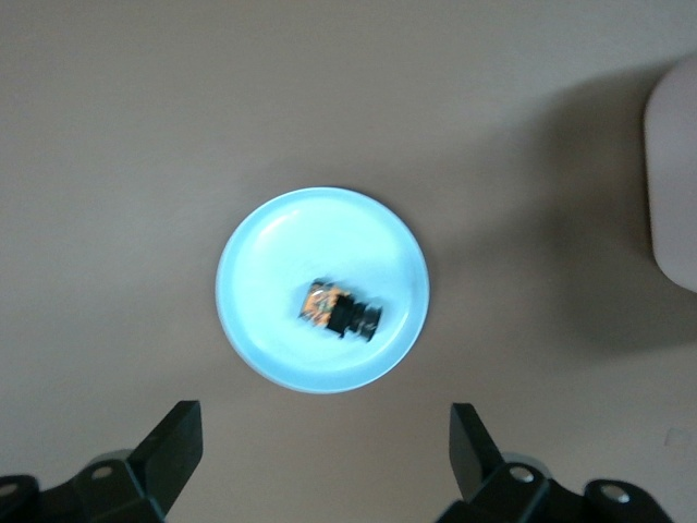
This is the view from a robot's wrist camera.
Input: How far do I need to slide sideways to line up with the blue plate located at [261, 245] in centimetres? Tell me briefly.
Output: Probably 7.0 centimetres to the left.
Input: How far must I push the gripper forward so the fingertips line up with the blue plate located at [261, 245] in centimetres? Tell me briefly.
Output: 21.6 centimetres along the approach axis.
Input: The orange switch located at [339, 312]: how far in front of the fingers, along the direction the hand points in centimetres? Tell me briefly.
Output: Something like 19.7 centimetres.
Input: To aim straight at the blue plate located at [261, 245], how far up or down in the tool frame should the gripper travel in centimetres? Answer in a sentence.
Output: Go 6.2 centimetres up.
